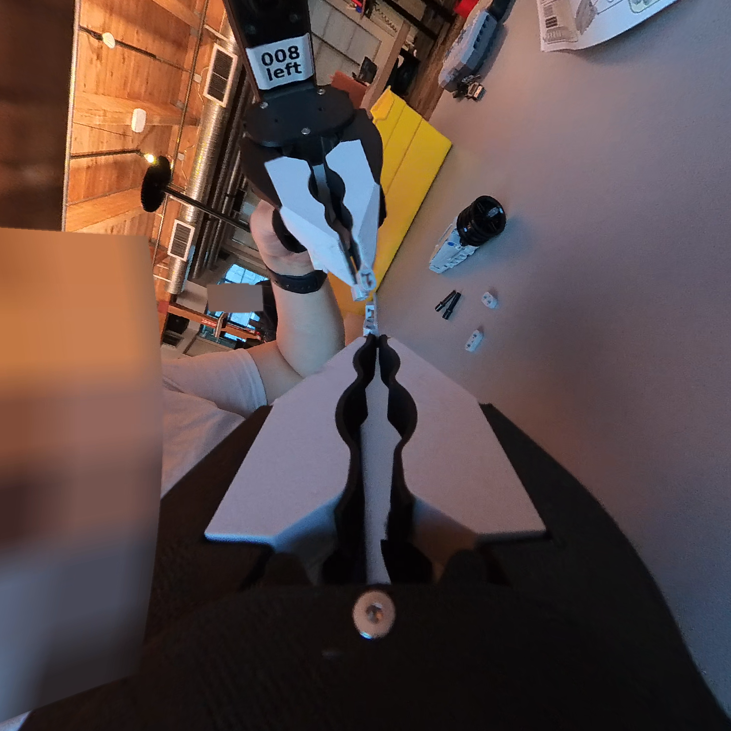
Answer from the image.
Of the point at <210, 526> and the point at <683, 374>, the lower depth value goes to the point at <210, 526>.
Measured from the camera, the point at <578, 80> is 9.4 inches away.
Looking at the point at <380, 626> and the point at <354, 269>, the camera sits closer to the point at <380, 626>.
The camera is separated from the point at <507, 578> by 2.2 inches.
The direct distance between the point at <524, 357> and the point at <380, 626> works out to 6.7 inches.
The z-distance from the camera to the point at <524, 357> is 7.6 inches.
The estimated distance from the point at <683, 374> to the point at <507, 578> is 4.2 inches.
